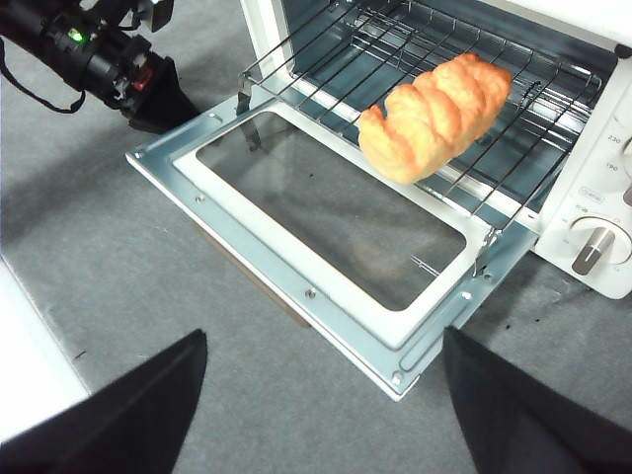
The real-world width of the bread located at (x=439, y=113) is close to 6 centimeters.
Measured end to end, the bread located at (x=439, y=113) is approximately 10 centimeters.
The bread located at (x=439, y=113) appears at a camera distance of 28 centimeters.
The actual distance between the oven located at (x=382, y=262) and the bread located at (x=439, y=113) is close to 14 centimeters.
